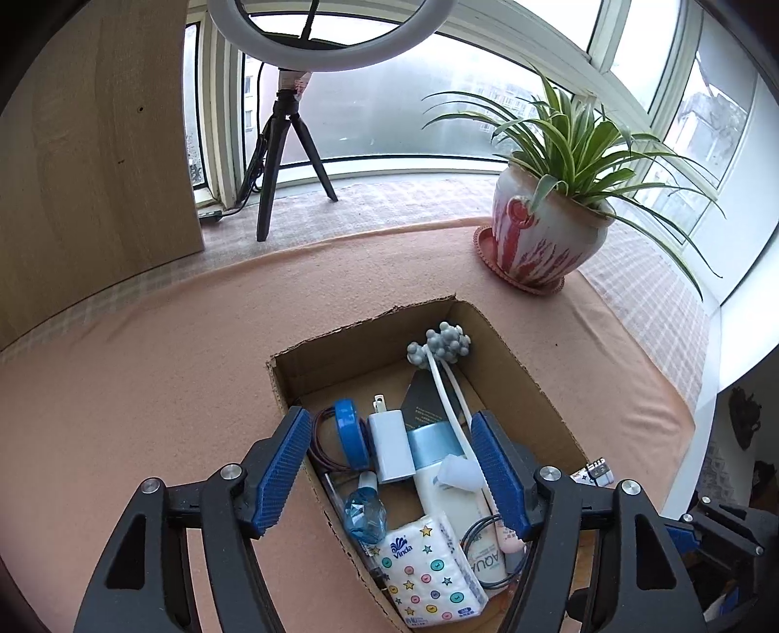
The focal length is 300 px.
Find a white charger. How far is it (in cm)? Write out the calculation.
Pixel: (390, 446)
Edges: (372, 441), (406, 434)
Apparent span = sqrt((406 - 372)**2 + (441 - 434)**2) = 35 px
Physical span ~ 2.3 cm
Depth = focal length * physical span / apparent span = 300 * 2.3 / 35 = 19.7 cm
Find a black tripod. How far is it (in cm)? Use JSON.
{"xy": [272, 160], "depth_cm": 29.7}
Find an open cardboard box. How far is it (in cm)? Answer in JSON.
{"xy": [522, 374], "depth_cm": 21.4}
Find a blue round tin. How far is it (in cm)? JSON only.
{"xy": [351, 434], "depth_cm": 17.8}
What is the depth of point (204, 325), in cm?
25.8
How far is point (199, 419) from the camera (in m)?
0.204
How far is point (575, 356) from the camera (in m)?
0.317
